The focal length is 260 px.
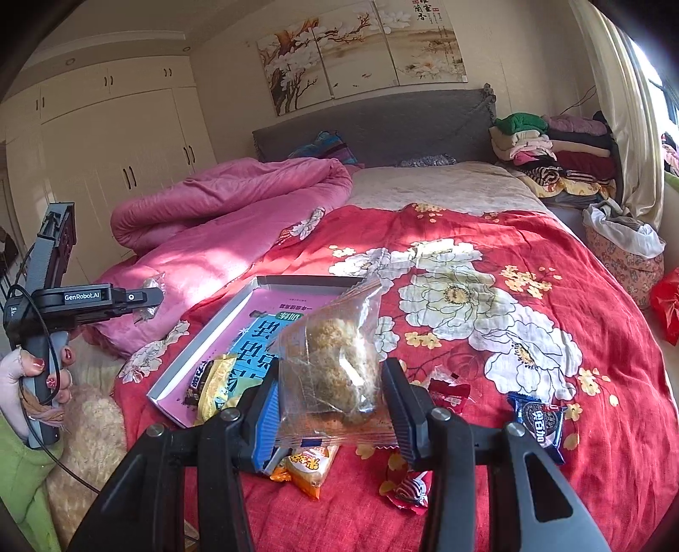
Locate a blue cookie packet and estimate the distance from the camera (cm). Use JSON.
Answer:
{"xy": [540, 421], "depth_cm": 15.6}

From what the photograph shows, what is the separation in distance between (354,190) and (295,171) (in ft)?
1.22

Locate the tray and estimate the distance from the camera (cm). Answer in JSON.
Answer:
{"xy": [200, 340], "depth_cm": 36.5}

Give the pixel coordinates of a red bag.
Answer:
(666,306)

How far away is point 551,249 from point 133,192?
275.6 cm

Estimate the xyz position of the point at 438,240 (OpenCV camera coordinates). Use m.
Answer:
(0.215, -0.118, 0.511)

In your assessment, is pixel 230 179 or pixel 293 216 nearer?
pixel 293 216

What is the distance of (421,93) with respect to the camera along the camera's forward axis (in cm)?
150.1

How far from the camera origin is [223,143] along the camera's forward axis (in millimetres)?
2388

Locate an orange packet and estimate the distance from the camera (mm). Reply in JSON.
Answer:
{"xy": [310, 463], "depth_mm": 183}

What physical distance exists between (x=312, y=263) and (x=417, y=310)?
254 mm

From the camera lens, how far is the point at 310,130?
1922 millimetres

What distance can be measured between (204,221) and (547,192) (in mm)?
1700

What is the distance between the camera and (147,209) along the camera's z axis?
67.8cm

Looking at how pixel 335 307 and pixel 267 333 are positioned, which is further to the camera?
pixel 267 333

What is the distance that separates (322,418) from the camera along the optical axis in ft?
0.30

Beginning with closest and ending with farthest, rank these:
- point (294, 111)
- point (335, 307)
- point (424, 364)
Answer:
point (335, 307) < point (424, 364) < point (294, 111)

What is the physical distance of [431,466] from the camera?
0.198ft

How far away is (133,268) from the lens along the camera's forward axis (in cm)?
46.2

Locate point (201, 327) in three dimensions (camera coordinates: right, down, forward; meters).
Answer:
(-0.262, 0.059, 0.456)

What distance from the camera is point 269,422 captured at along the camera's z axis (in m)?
0.08
